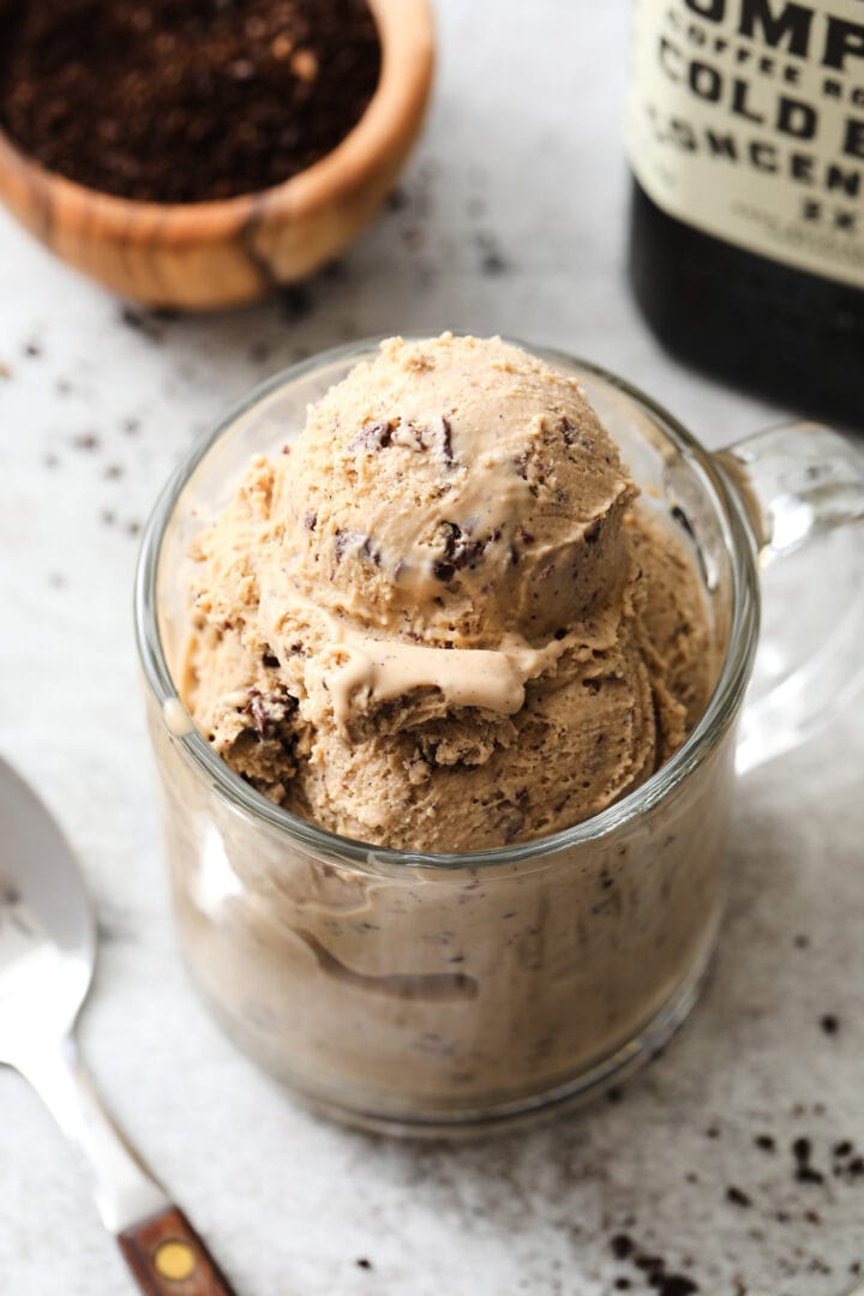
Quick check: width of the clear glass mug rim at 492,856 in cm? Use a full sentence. The estimated width of the clear glass mug rim at 492,856 is 8.2 centimetres.
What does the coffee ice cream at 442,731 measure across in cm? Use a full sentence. A gripper closing on the coffee ice cream at 442,731 needs an opening of about 7.6 centimetres.
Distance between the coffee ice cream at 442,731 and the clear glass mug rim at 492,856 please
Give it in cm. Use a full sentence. From the coffee ice cream at 442,731 to the clear glass mug rim at 492,856 it is 1.8 centimetres.
